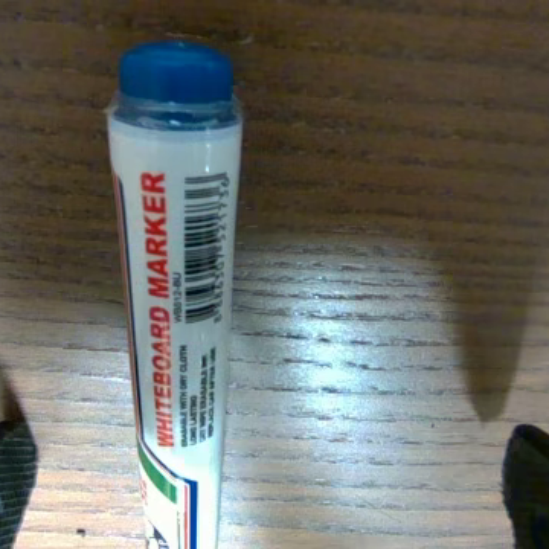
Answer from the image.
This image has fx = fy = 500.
1. Quick one: depth of the white marker @ <174, 113>?
[A] 0.05 m
[B] 0.03 m
[C] 0.10 m
[A]
2. wrist cam says up or down from the gripper's centerline for the white marker @ <174, 113>?
[A] up
[B] down
[A]
